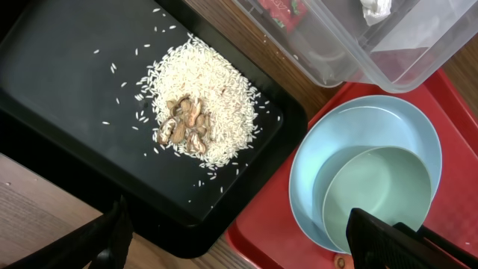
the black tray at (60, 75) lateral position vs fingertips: left by 16 centimeters
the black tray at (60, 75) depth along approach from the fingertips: 15 centimeters
